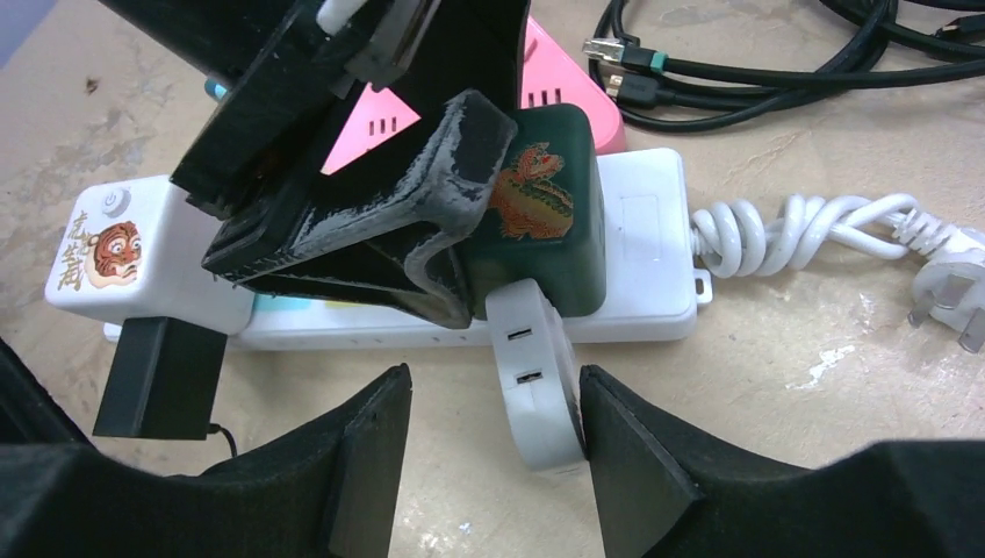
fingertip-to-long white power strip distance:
80 mm.
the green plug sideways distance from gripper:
12 mm to the right.
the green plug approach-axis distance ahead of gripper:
29 mm.
